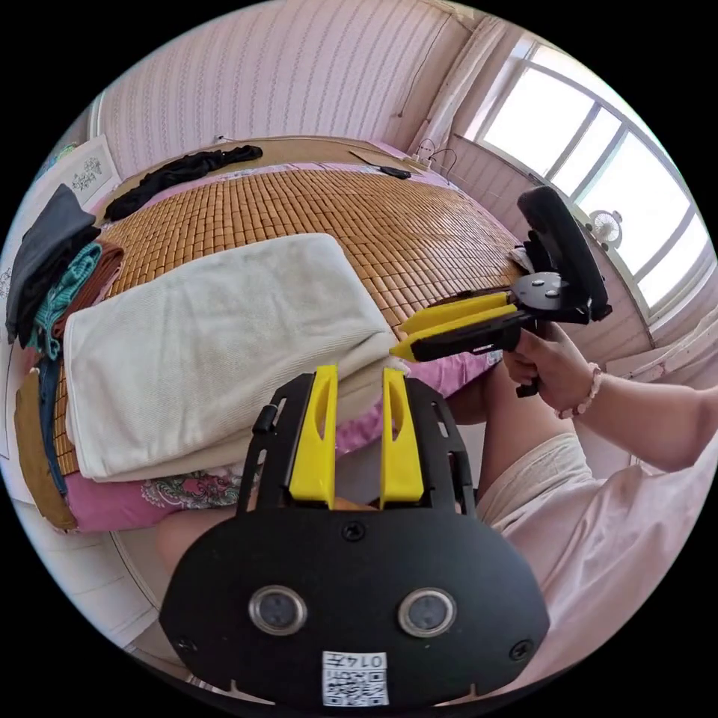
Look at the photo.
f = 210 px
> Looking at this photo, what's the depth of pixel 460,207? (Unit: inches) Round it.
33 in.
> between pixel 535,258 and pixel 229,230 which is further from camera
Pixel 535,258.
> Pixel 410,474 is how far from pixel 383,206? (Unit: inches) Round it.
32 in.
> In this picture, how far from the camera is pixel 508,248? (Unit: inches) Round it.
31 in.
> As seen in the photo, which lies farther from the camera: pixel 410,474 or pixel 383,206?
Pixel 383,206.
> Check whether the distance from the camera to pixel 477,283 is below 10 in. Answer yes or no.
No.
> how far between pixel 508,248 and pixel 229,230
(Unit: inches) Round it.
45 in.
